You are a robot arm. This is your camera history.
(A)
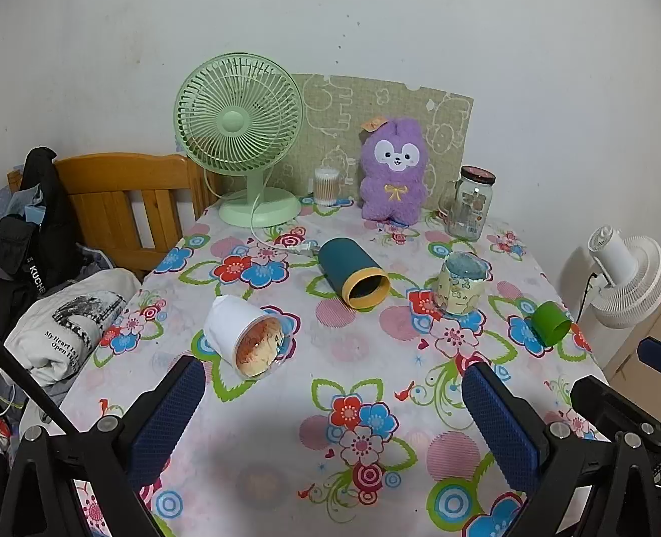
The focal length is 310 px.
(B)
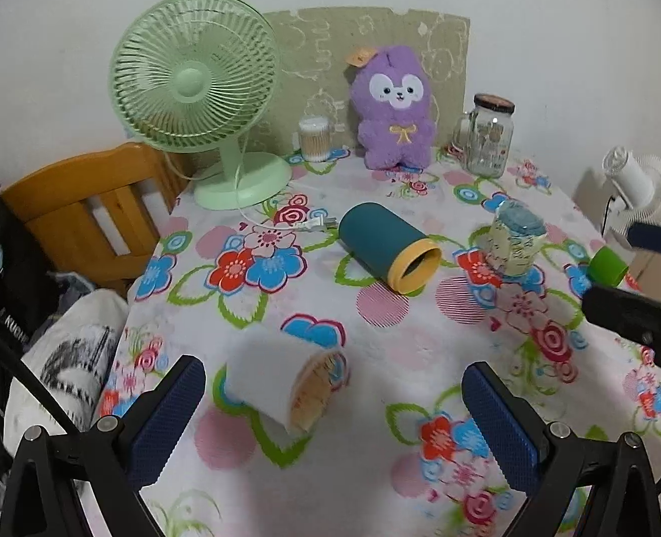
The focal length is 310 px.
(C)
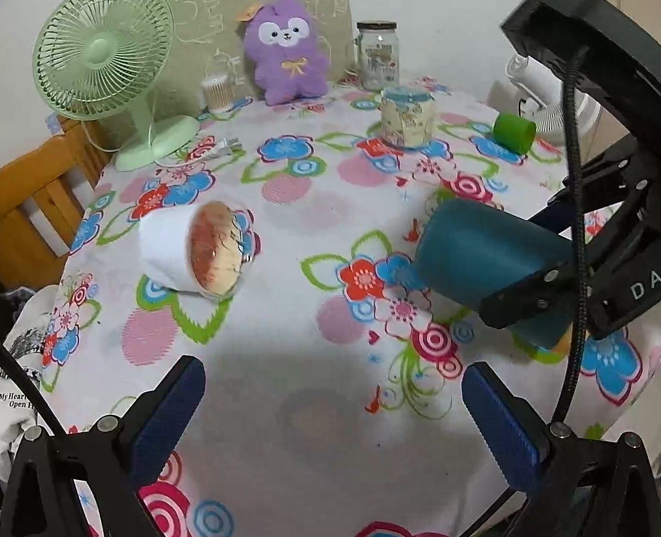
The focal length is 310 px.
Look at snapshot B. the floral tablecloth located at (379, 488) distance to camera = 19.1 cm
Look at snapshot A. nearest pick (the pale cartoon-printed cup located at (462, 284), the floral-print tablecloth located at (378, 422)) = the floral-print tablecloth
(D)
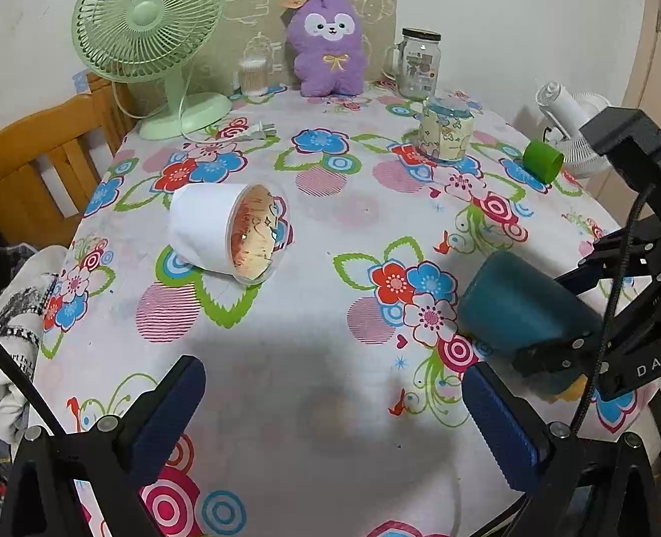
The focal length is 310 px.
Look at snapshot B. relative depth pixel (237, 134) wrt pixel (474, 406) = 28.0 cm
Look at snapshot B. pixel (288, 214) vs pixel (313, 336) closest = pixel (313, 336)
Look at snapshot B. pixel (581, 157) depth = 60.2 cm
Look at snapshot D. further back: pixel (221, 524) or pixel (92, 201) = pixel (92, 201)
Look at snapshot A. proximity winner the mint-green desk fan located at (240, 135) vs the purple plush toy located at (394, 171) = the mint-green desk fan
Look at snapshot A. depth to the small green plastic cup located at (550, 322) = 34.8 cm
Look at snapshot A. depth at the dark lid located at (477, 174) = 52.2 cm
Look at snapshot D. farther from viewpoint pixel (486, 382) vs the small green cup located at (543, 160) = the small green cup located at (543, 160)
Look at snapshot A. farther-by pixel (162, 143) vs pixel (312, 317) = 25.3 cm
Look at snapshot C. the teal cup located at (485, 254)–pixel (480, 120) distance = 39.5 cm
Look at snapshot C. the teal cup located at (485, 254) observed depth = 14.5 cm
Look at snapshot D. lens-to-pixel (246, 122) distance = 43.6 cm
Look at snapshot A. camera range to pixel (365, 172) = 62.3 cm
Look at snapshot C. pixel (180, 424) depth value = 8.5 cm
